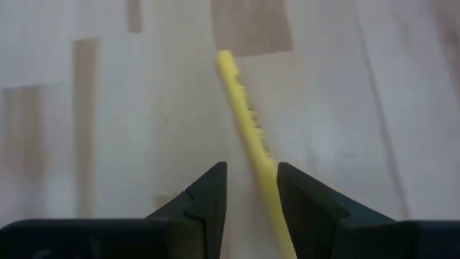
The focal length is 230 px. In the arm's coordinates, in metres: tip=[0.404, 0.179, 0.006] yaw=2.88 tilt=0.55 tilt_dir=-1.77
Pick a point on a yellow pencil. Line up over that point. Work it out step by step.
Yellow pencil: at (264, 164)
Where the gripper would land: (250, 170)
Gap right in the image ≈ 0.007 m
Gap up in the image ≈ 0.003 m
Image right, in the arm's axes = (cos(yaw), sin(yaw)) = (cos(2.88), sin(2.88)) = (-0.966, 0.259)
Image up, in the arm's axes = (-sin(yaw), cos(yaw)) = (-0.259, -0.966)
Move = gap right × image right + gap up × image up = 0.007 × (-0.966, 0.259) + 0.003 × (-0.259, -0.966) = (-0.008, -0.001) m
Goal = tip + move = (0.404, 0.179) + (-0.008, -0.001) = (0.396, 0.178) m
Length of the move = √((-0.008)² + (-0.001)²) = 0.008 m
Lined up before the move (within 0.02 m)? 0.008 < 0.02, so yes
